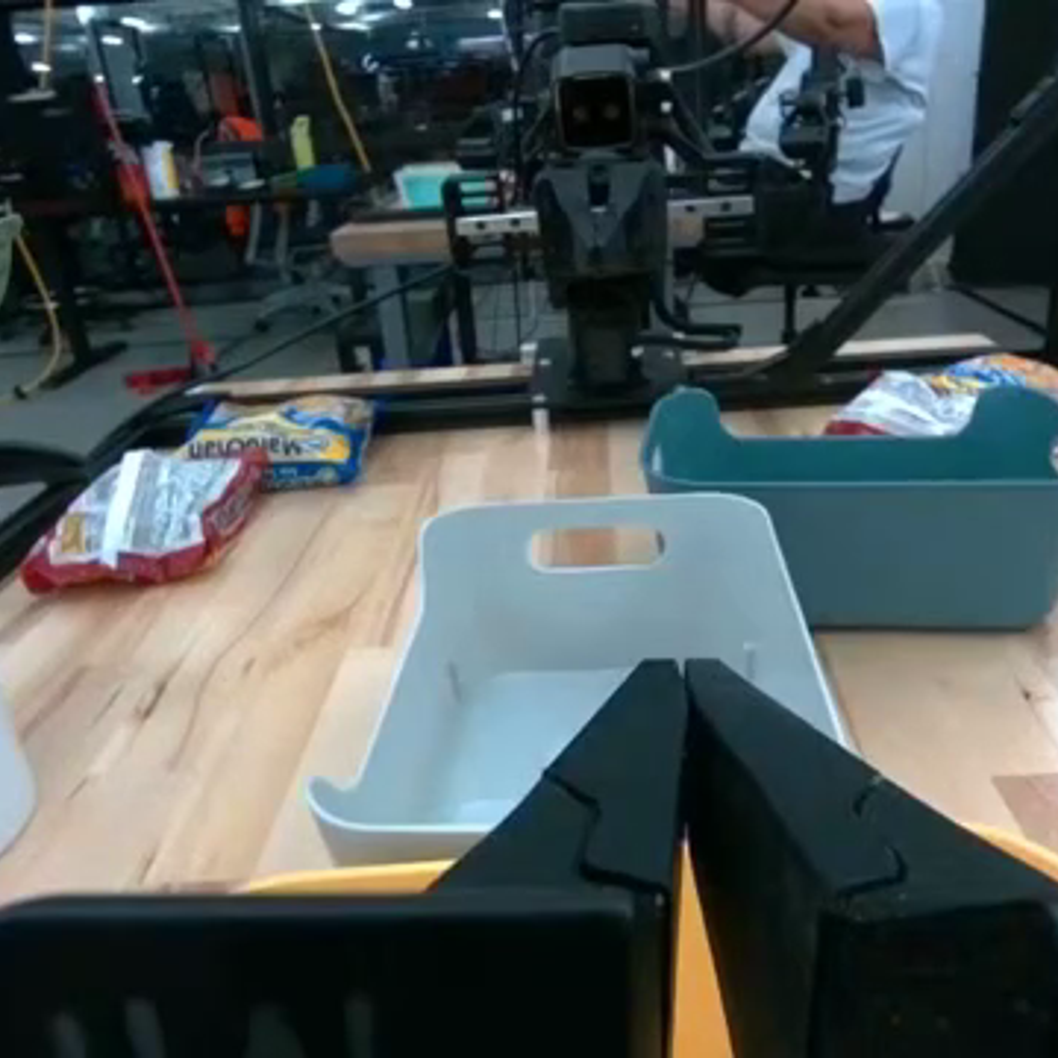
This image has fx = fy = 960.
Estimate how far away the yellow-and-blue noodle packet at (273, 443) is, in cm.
64.9
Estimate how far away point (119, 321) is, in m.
4.876
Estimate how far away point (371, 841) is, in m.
0.245
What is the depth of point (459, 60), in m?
4.181
